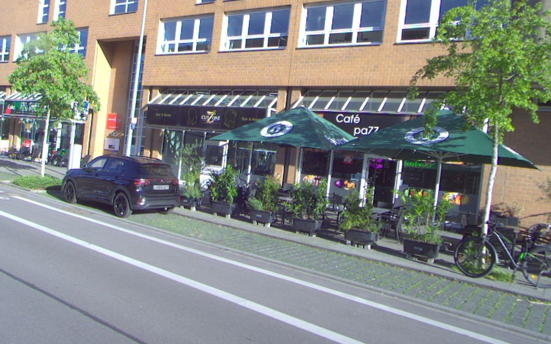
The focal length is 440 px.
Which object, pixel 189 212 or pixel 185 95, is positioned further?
pixel 185 95

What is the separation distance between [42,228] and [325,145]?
22.6ft

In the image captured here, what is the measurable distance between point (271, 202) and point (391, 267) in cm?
379

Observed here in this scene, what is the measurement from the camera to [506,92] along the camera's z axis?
9.49m

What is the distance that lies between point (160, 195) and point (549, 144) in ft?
40.1

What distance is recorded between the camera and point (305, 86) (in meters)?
17.8

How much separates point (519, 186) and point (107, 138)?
2006cm

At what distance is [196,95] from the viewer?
2050cm

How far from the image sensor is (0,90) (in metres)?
30.0

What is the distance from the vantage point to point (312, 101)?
1778 cm

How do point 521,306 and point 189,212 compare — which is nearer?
point 521,306

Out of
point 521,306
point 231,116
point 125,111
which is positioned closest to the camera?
point 521,306

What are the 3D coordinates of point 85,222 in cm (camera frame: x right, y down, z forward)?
(-444, 114, 977)

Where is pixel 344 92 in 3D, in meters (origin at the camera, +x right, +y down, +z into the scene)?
(2.73, -3.09, 17.99)

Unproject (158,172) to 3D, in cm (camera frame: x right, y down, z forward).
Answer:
(-320, 1, 1155)

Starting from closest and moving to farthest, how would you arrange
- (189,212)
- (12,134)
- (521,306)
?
(521,306), (189,212), (12,134)

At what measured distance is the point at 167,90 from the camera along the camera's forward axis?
21.9 meters

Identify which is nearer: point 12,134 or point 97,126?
point 97,126

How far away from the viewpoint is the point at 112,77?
80.4ft

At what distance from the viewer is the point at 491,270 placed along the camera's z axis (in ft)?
28.1

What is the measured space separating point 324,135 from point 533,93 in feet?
15.6

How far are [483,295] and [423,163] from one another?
9480 millimetres

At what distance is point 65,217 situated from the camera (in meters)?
9.96
